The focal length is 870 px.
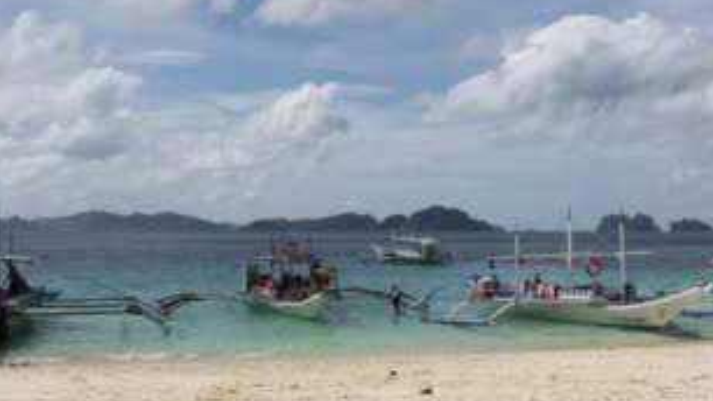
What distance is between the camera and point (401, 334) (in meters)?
27.9

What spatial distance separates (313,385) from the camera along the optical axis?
15.7 m

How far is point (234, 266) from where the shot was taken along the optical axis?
80427 millimetres

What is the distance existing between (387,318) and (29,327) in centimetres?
1239

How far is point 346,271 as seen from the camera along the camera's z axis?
7463 cm

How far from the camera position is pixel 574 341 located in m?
25.3

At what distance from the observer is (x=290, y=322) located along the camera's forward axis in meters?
31.5

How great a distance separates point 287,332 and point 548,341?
8650 mm

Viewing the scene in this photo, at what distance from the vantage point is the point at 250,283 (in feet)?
114

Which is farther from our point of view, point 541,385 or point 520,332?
point 520,332

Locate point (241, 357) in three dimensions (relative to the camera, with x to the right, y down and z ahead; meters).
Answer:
(-3.00, 4.15, 23.06)

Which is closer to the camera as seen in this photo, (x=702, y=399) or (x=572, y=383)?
(x=702, y=399)

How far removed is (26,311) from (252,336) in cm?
857

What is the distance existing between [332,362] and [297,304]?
11.0 meters

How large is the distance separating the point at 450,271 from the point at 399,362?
5562 centimetres

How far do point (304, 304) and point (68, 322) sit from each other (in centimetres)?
837

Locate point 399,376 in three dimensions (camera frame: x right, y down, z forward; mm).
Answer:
(863, 3485, 17091)

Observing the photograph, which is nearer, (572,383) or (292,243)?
(572,383)

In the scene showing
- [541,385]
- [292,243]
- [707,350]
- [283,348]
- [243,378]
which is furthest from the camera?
[292,243]

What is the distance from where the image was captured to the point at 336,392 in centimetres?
1433

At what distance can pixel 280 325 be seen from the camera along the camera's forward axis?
30787 mm

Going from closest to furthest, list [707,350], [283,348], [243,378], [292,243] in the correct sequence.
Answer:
[243,378], [707,350], [283,348], [292,243]

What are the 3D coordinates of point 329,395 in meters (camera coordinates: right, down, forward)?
(-0.42, 3.14, 14.00)
